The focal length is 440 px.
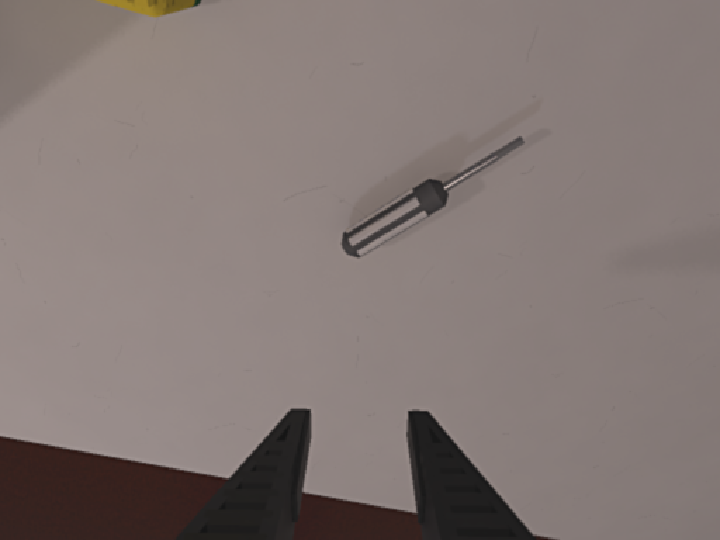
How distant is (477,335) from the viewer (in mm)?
216

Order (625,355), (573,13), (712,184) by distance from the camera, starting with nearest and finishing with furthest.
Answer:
(573,13), (712,184), (625,355)

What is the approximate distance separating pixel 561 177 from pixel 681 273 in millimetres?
80

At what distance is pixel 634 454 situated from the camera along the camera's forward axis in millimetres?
277

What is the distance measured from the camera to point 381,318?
0.208 meters

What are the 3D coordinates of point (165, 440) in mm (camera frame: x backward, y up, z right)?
(-259, -100, -115)

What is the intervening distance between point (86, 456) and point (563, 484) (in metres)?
1.742

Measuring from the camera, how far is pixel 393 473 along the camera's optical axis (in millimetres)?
283

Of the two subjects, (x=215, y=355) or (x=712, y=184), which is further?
(x=215, y=355)

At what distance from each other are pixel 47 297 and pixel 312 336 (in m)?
0.120

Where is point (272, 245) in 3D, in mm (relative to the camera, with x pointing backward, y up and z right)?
(-184, 10, -37)

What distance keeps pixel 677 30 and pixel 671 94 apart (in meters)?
0.021

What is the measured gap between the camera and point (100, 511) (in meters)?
1.762

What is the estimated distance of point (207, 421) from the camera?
0.250 m

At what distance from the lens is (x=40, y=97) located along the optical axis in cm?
14.9

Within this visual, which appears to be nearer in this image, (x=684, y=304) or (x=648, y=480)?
(x=684, y=304)

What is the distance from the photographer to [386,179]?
168 millimetres
